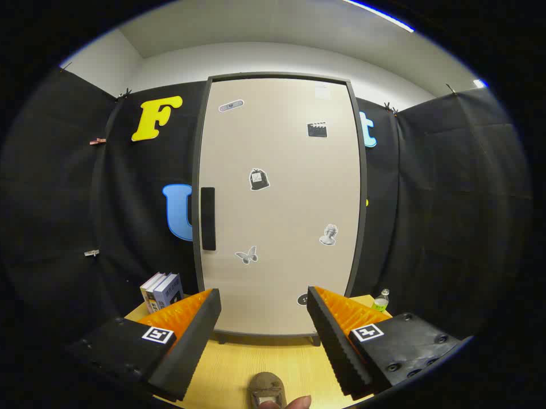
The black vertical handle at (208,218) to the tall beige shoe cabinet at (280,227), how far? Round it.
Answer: 15 centimeters
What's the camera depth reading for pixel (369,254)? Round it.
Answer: 95 centimeters
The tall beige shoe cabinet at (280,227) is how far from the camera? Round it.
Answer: 36 centimeters
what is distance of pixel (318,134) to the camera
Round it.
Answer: 35 centimeters
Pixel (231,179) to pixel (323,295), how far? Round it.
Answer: 30 centimeters
